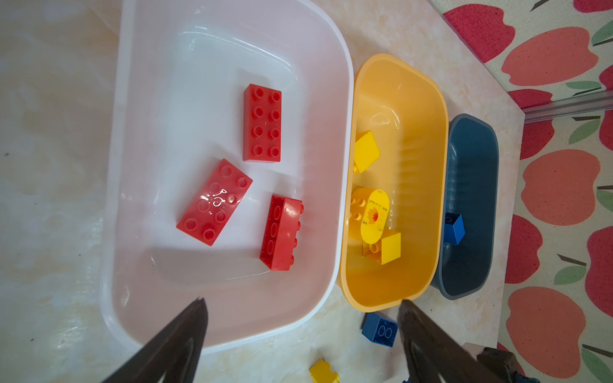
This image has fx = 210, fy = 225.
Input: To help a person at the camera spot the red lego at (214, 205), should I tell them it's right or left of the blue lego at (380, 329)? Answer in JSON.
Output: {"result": "left"}
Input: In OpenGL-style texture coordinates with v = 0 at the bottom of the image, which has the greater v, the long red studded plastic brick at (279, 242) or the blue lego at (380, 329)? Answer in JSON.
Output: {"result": "the long red studded plastic brick"}
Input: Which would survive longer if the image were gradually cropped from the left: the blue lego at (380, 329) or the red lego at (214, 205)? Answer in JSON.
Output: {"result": "the blue lego"}
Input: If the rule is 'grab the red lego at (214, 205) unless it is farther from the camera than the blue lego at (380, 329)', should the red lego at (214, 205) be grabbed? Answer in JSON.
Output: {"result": "yes"}
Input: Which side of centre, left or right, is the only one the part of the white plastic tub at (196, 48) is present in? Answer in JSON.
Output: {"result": "left"}
